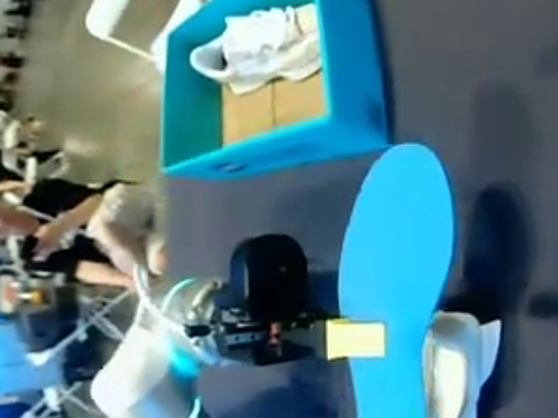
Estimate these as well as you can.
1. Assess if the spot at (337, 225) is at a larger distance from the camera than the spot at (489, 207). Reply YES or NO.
YES.
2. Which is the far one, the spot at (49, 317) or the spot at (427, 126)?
spot at (49, 317)
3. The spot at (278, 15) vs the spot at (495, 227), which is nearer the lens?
spot at (495, 227)
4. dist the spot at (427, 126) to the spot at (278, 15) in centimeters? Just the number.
27.3
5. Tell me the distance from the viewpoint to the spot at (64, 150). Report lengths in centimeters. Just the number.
402.3
